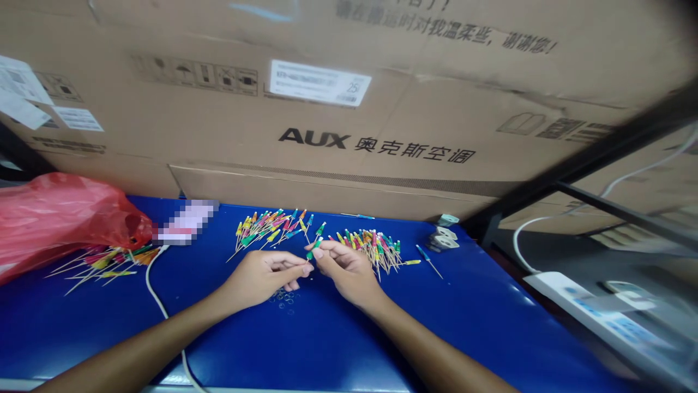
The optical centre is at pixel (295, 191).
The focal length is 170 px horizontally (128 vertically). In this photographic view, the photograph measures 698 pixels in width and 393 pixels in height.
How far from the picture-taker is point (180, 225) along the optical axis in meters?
0.40

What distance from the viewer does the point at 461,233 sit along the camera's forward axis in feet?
1.67

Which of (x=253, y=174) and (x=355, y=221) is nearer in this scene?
(x=253, y=174)

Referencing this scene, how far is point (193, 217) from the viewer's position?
1.401 ft

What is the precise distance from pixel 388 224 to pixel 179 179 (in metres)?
0.58

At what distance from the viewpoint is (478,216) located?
50.5 centimetres

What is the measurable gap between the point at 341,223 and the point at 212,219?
0.34 m

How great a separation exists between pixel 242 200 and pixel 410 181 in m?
0.43

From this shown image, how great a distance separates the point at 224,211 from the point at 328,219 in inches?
11.19

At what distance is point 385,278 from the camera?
1.139 ft

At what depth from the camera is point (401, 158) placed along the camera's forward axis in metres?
0.36

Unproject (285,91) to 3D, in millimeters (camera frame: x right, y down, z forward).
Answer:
(-16, -205, 268)

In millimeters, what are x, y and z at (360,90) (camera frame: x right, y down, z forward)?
(100, -206, 267)

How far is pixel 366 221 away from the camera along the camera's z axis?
0.50 m

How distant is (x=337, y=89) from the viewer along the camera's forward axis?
0.872ft

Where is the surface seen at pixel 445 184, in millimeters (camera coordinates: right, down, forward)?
(358, -26, 417)

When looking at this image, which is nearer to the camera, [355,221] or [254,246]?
[254,246]

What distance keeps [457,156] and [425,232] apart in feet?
0.93

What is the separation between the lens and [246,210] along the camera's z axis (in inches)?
18.87

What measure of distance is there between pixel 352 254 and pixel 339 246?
22 mm
